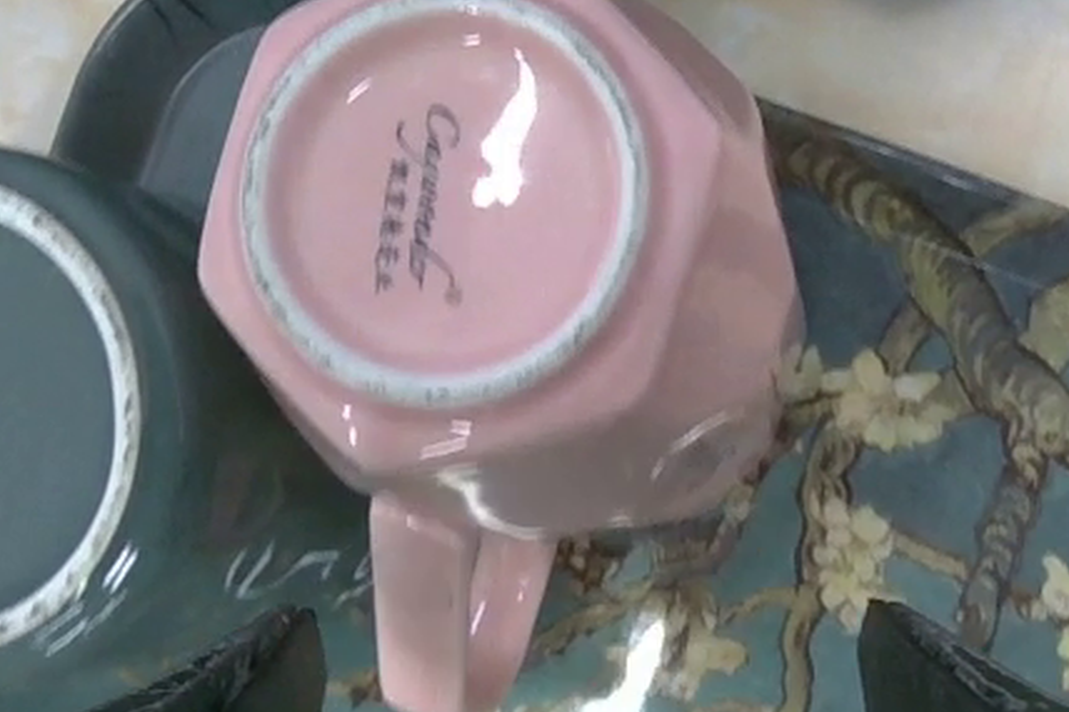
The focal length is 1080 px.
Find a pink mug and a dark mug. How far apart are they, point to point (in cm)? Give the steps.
Pink mug: pixel (495, 261), depth ≈ 11.9 cm
Dark mug: pixel (38, 498), depth ≈ 15.5 cm
Difference across the image ≈ 7.5 cm
Depth difference = 15.5 − 11.9 = 3.6 cm
Straight-line distance = √(difference across the image² + depth difference²) = √(7.5² + 3.6²) = 8.3 cm
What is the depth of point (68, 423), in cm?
15.4
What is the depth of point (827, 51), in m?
0.23
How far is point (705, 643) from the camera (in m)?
0.23
